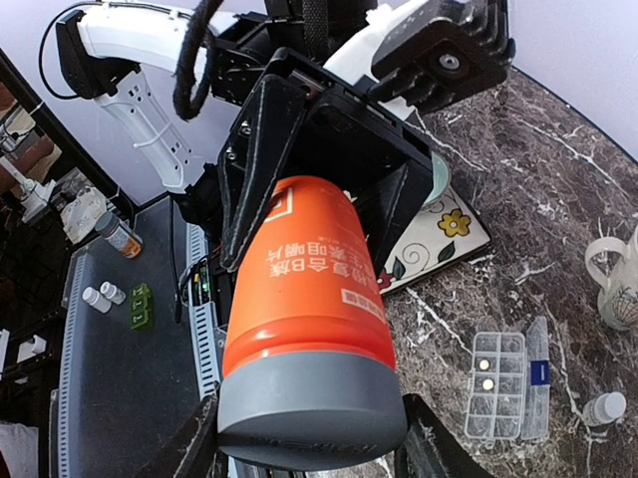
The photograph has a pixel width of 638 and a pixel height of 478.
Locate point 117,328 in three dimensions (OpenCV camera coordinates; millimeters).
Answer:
(-374, 172, 577)

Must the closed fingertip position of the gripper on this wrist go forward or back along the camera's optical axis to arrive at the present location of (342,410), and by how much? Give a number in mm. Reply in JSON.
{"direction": "back", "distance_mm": 25}

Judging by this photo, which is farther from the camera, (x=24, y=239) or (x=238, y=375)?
(x=24, y=239)

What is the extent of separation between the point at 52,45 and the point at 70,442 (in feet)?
2.44

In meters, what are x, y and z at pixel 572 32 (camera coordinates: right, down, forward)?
(0.515, -0.406, 0.443)

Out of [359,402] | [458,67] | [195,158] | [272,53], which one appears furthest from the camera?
[195,158]

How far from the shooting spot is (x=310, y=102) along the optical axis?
155 mm

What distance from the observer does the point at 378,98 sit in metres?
0.15

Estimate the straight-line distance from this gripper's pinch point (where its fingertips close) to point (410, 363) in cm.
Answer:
33.6

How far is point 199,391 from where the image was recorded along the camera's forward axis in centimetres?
45.1

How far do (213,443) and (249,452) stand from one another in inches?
0.43

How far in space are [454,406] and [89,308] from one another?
0.72 meters

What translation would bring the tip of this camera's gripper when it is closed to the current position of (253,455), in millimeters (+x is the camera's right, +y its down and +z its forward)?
(-16, 9, -11)

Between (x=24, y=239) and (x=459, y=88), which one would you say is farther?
(x=24, y=239)

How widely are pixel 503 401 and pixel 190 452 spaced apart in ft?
1.25

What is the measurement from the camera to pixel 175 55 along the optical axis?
0.26 meters

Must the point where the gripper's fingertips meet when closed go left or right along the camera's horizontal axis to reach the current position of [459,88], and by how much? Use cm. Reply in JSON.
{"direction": "right", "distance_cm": 5.6}

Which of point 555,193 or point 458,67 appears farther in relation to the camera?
point 555,193

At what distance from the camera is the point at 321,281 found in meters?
0.10

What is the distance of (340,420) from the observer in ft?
0.23

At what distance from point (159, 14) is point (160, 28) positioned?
2.3 centimetres

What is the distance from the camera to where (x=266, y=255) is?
110 millimetres

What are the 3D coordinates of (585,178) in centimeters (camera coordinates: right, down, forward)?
(46.1, -10.2, 43.6)

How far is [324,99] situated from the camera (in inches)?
5.80

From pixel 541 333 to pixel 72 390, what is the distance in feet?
2.56

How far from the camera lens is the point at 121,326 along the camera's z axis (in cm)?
57.6

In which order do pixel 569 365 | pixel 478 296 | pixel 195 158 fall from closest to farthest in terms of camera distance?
pixel 569 365
pixel 478 296
pixel 195 158
